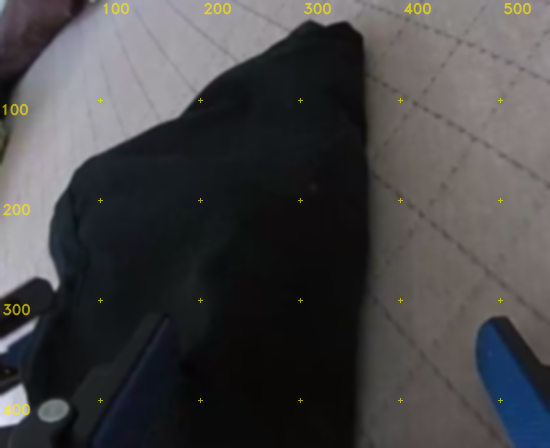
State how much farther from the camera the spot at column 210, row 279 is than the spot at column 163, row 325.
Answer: ~2.5 cm
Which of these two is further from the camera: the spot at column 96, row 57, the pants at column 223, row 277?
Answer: the spot at column 96, row 57
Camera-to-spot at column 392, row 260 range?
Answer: ~15.3 cm
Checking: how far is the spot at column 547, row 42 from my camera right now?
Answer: ~13.5 cm
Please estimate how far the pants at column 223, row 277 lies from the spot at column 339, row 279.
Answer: ~3.8 cm
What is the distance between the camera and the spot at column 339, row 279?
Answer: ~14.5 cm
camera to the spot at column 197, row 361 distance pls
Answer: ~12.6 cm
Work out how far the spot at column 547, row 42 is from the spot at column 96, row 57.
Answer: ~50.7 cm
